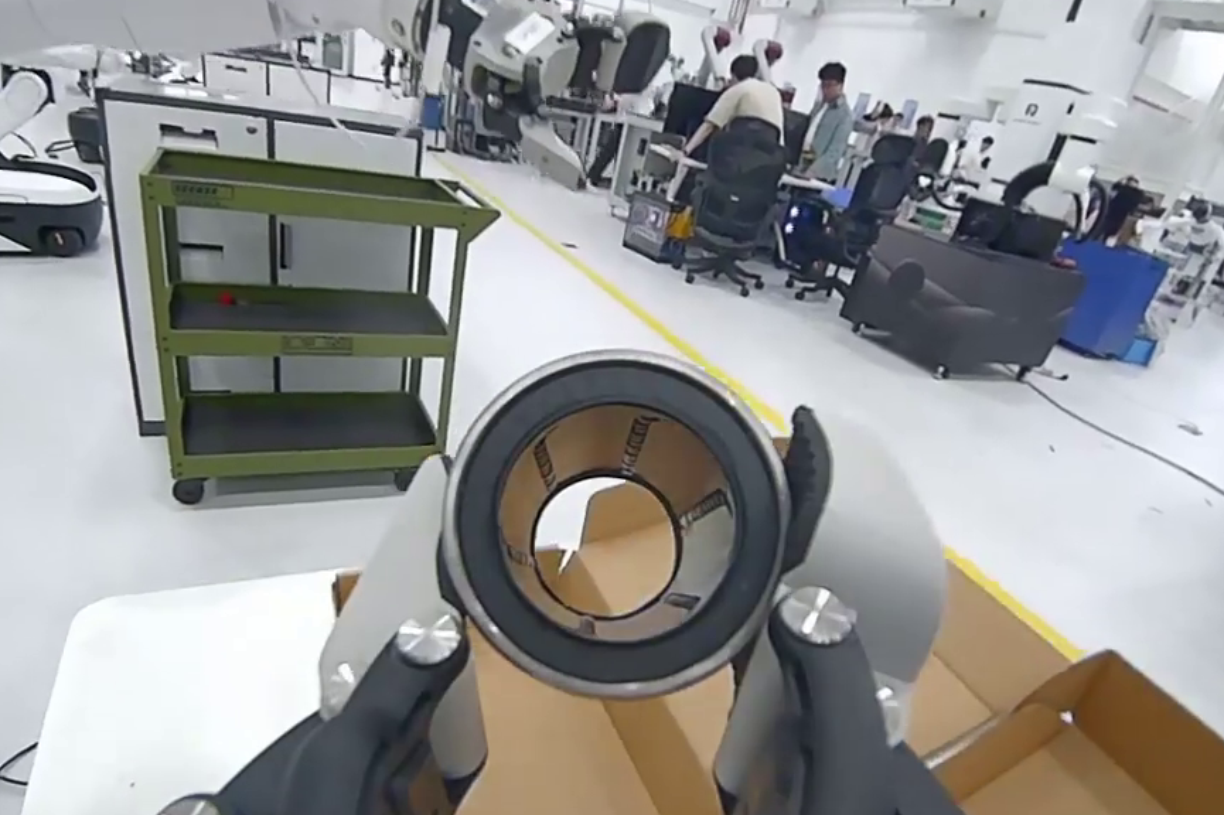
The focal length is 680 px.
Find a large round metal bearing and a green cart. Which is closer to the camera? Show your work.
Large round metal bearing: at (648, 420), depth ≈ 10.2 cm
Green cart: at (214, 430), depth ≈ 161.8 cm
Comparison: 10.2 < 161.8
Closer: large round metal bearing
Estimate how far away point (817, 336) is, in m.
3.284
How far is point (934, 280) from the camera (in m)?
2.968
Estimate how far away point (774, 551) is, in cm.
9.6
